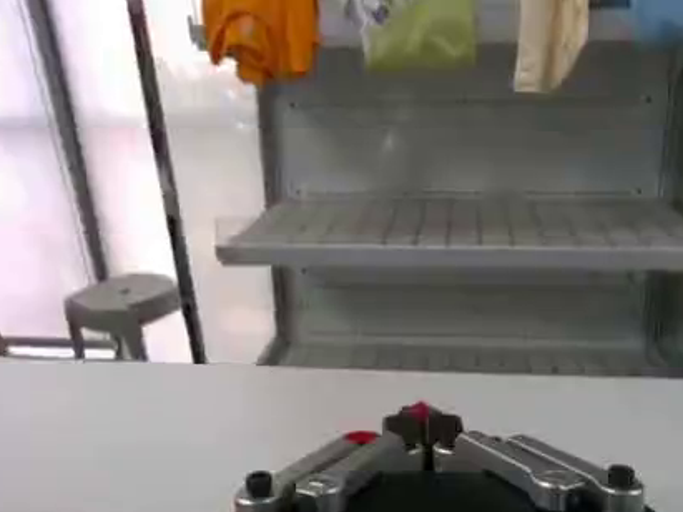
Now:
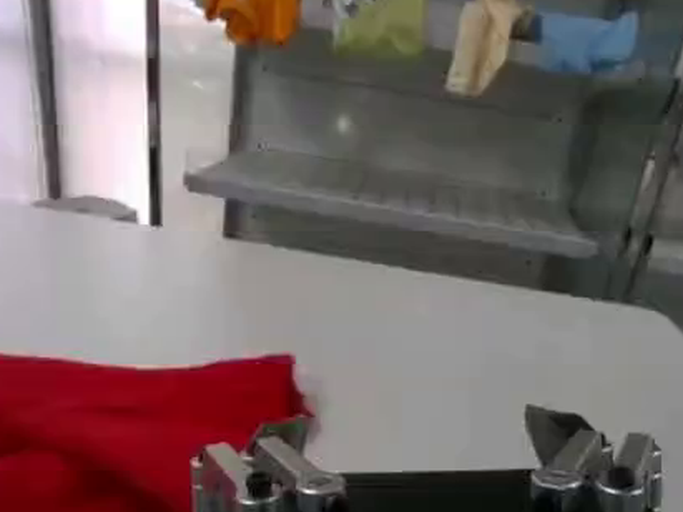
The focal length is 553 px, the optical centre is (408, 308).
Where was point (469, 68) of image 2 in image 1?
[540, 58]
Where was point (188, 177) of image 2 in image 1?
[219, 249]
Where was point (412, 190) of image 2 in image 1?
[484, 217]
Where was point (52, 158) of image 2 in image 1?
[92, 240]
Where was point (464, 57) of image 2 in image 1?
[532, 44]
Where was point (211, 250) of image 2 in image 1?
[232, 396]
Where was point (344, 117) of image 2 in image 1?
[391, 144]
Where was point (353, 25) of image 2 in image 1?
[384, 34]
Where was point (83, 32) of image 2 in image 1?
[102, 103]
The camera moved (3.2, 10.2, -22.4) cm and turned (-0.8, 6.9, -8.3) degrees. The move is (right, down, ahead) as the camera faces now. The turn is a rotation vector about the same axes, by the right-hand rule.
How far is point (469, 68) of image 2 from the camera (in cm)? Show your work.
Match in image 1: (540, 58)
Lens distortion: small
With the camera's turn undone = (540, 58) rotated by (0.8, -6.9, 8.3) degrees = (506, 72)
Shift in x = 506 - 469 = 37 px
Pixels from centre = 506 - 408 = 98 px
Depth = (focal length * move right - pixels from centre * move ahead) / shift = (553 * 3.2 - 98 * (-22.4)) / 37 = (1769.6 - (-2195.2)) / 37 = 3964.8 / 37 = 107.2 cm
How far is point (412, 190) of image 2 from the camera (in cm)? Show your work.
Match in image 1: (484, 217)
Lens distortion: small
With the camera's turn undone = (484, 217) rotated by (0.8, -6.9, 8.3) degrees = (430, 217)
Shift in y = 217 - 190 = 27 px
Pixels from centre = 217 - 308 = -91 px
Depth = (focal length * move down - pixels from centre * move ahead) / shift = (553 * 10.2 - (-91) * (-22.4)) / 27 = (5640.6 - 2038.4) / 27 = 3602.2 / 27 = 133.4 cm
